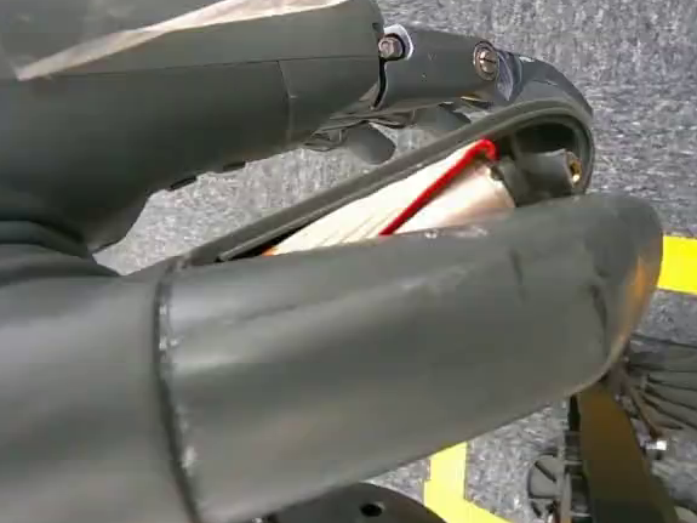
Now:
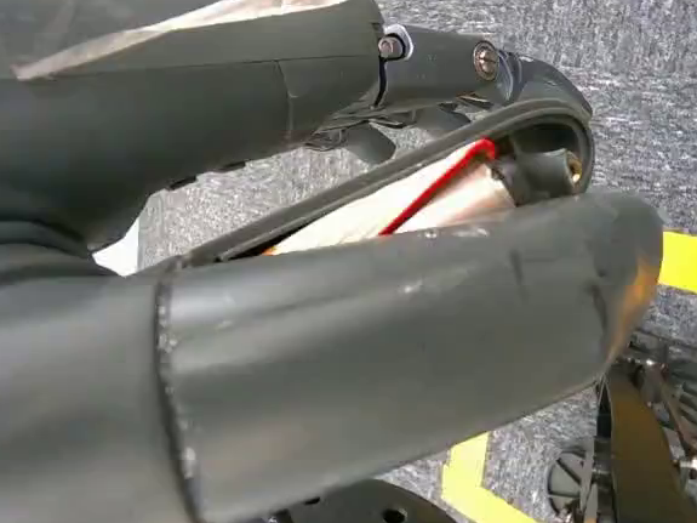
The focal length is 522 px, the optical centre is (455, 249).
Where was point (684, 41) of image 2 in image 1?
[616, 51]
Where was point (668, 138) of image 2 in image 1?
[611, 142]
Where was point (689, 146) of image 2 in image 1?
[630, 148]
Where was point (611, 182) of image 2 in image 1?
hidden
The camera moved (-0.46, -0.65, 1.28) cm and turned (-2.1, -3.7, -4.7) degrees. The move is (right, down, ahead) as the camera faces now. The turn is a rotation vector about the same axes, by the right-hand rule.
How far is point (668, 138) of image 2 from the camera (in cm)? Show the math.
Match in image 1: (611, 142)
Lens distortion: small
Corrected for the turn = (611, 142) rotated by (2.1, 3.7, 4.7) degrees = (659, 134)
Disparity in x = 659 - 668 = -9 px, too small to triangulate
Depth by eye ≈ 50.6 cm
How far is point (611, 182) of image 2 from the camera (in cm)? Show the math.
Match in image 1: hidden, so can't triangulate
Depth by eye ≈ 54.5 cm
